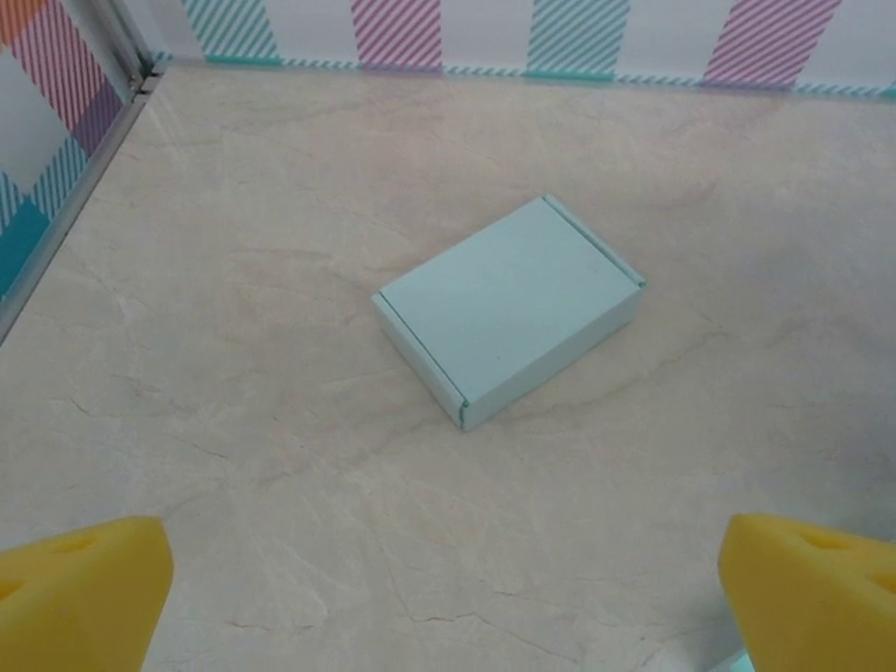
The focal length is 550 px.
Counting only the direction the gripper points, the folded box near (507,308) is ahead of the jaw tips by 10.3 inches.
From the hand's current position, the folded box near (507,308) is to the right.
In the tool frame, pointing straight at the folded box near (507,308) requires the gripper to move down.
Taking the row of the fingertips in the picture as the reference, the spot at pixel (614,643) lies below it.
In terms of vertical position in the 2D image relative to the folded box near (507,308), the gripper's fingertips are further down.
